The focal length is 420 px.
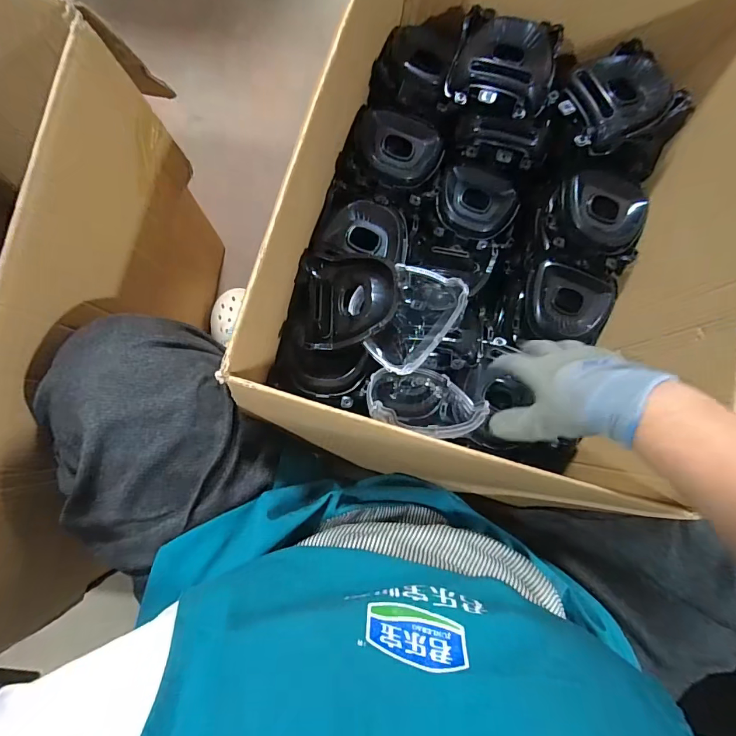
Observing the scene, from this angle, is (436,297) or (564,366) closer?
(564,366)

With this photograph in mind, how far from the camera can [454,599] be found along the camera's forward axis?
27.5cm

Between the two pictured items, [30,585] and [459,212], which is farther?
[459,212]

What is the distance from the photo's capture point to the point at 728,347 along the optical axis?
39.7 centimetres

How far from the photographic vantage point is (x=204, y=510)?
1.240 ft

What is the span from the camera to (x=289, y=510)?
1.303ft

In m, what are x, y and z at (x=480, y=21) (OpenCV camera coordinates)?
(0.149, -0.460, 0.561)

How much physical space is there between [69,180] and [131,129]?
0.101 meters

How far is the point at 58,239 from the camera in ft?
1.304

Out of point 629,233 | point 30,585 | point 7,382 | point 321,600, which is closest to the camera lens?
point 321,600

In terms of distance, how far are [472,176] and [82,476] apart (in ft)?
2.029

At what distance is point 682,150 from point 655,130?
0.043 m

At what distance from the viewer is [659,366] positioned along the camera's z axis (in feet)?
1.579

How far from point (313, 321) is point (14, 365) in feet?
1.011

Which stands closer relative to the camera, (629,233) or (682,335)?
(682,335)

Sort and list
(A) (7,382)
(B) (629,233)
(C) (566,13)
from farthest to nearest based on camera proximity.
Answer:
(C) (566,13) > (B) (629,233) > (A) (7,382)

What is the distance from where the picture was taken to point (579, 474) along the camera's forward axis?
571mm

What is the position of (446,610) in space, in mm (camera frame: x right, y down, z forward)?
(50, 154, 266)

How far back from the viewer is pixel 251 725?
187mm

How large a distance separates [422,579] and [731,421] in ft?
0.808

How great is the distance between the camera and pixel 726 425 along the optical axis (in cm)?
29.8

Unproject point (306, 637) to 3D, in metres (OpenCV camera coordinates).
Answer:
(-0.035, 0.151, 0.233)

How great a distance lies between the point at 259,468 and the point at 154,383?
0.127m
